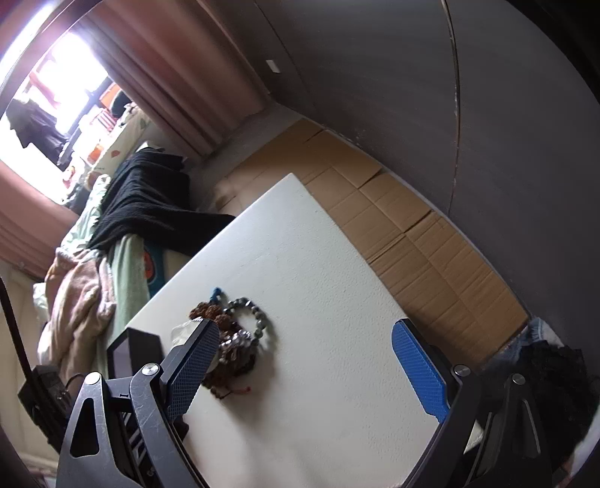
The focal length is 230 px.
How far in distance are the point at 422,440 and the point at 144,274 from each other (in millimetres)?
669

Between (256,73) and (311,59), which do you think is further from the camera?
(256,73)

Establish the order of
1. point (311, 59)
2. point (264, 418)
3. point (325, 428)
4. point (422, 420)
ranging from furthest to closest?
1. point (311, 59)
2. point (264, 418)
3. point (325, 428)
4. point (422, 420)

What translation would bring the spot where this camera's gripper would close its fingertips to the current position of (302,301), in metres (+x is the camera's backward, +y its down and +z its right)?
(-0.084, 0.004, -0.002)

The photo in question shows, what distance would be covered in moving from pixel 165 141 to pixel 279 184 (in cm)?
138.9

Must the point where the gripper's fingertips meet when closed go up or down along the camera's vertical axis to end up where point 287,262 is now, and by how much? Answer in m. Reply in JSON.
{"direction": "up", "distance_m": 0.033}

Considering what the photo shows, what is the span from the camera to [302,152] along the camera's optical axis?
997 millimetres

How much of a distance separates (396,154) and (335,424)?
2.336 feet

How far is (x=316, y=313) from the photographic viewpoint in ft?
0.67

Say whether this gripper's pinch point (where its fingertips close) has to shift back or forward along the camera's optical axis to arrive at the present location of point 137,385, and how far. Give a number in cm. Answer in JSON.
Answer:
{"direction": "back", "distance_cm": 7.4}

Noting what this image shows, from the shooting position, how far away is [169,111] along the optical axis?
984mm

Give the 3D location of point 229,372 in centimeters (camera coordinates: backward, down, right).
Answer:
(-20.3, 11.4, -7.4)

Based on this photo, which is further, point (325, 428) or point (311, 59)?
point (311, 59)

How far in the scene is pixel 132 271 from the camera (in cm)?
48.5

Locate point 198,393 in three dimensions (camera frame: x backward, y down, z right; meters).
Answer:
(-0.221, 0.162, -0.125)

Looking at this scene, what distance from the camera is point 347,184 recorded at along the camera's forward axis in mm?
806

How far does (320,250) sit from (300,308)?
59 mm

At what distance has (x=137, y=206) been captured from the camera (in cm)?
62.3

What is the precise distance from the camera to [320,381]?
0.578ft

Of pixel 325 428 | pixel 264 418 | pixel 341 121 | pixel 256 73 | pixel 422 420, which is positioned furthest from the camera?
pixel 256 73

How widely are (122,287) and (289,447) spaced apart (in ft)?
1.71

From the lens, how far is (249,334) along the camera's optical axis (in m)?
0.21

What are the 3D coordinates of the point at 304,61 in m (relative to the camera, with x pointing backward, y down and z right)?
(-0.607, -0.709, 0.005)

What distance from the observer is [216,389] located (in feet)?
0.69

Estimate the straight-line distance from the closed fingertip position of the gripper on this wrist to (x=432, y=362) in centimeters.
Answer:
7.5

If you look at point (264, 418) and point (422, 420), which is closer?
point (422, 420)

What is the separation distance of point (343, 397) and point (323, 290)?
97mm
